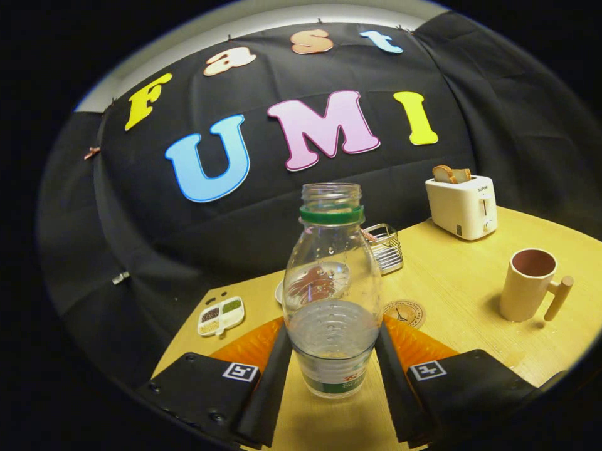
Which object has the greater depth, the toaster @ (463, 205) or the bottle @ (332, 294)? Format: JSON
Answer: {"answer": "toaster"}
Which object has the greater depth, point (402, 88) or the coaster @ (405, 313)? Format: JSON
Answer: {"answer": "point (402, 88)"}
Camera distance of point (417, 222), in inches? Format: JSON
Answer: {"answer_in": 28.3}
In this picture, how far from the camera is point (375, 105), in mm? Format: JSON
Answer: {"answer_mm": 639}
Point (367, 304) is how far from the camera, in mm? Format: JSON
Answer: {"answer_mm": 92}
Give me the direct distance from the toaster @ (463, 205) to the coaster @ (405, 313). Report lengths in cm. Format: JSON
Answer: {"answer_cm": 32.6}
